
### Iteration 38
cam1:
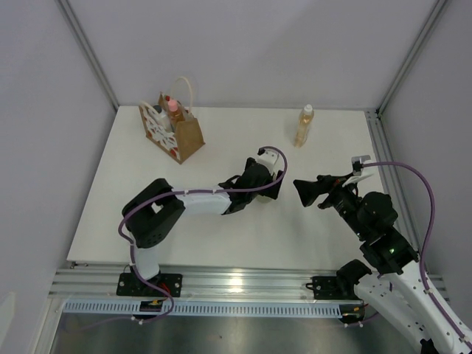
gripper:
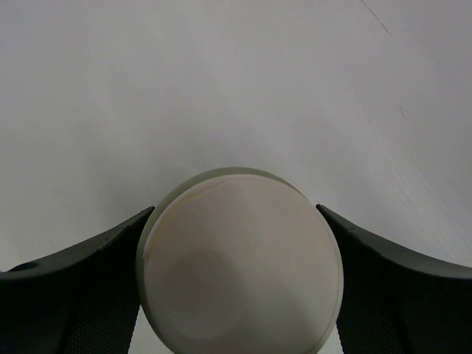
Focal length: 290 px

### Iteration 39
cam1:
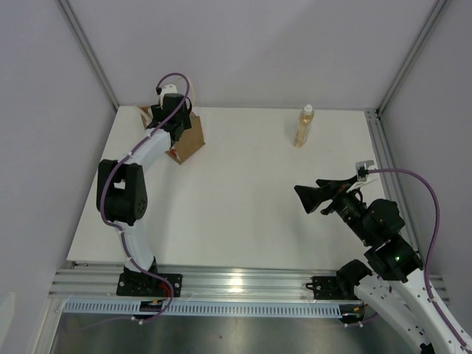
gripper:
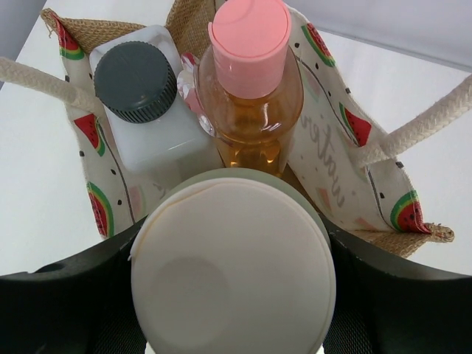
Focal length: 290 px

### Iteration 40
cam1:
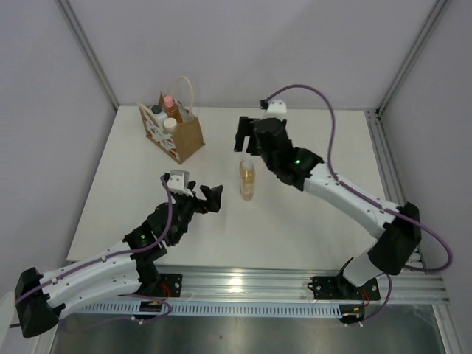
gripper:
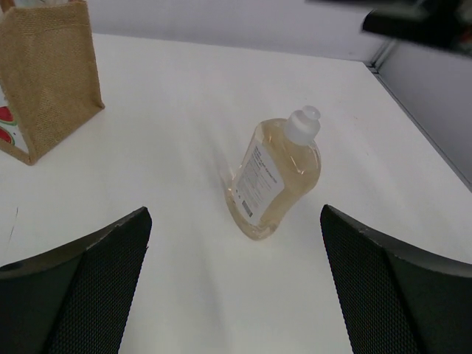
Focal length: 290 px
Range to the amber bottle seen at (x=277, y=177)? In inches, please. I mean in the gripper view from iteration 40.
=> Maybe 11.5 inches.
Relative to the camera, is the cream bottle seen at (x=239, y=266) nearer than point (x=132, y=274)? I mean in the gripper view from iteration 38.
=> yep
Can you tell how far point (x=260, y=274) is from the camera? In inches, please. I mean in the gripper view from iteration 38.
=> Approximately 2.9 inches.
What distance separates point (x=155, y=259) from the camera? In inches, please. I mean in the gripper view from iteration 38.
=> Depth: 3.0 inches.
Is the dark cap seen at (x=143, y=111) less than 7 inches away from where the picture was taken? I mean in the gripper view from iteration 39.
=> yep
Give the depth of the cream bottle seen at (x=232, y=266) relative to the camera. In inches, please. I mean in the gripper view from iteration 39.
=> 3.1 inches or so.
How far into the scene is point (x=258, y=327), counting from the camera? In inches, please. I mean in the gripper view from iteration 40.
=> Estimated at 12.7 inches.
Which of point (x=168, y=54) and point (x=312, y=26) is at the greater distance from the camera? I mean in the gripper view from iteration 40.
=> It would be point (x=312, y=26).
